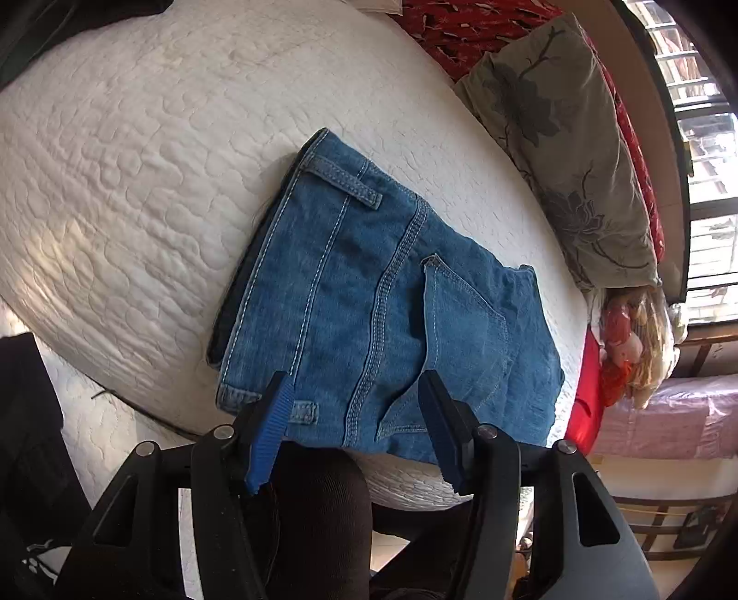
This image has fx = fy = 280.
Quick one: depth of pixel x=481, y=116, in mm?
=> around 349mm
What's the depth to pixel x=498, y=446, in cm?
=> around 6.3cm
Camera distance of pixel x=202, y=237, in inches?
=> around 6.2in
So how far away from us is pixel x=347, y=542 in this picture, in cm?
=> around 19.9cm
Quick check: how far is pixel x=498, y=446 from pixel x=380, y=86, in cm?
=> around 34.1cm
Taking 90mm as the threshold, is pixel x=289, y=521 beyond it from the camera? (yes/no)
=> yes
